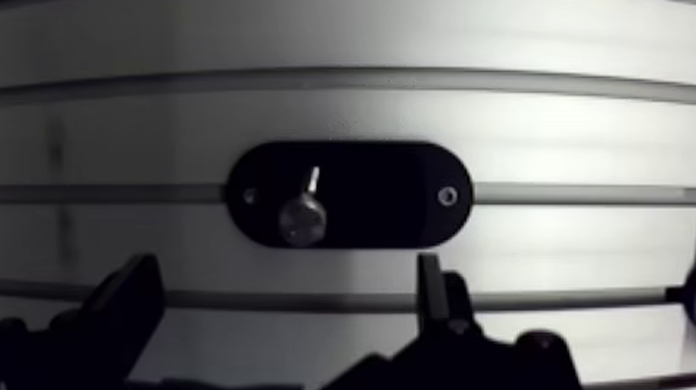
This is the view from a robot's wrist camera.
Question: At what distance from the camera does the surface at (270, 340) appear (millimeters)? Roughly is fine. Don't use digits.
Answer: Two hundred fifty-five millimetres.

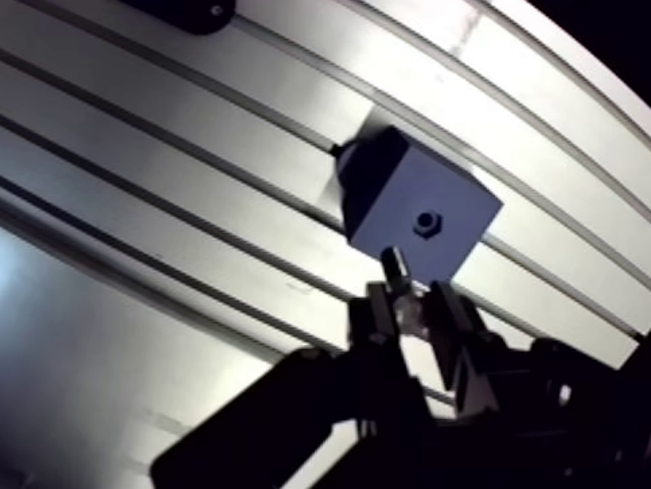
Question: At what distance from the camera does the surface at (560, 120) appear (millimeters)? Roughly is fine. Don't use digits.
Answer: Three hundred sixty-six millimetres.

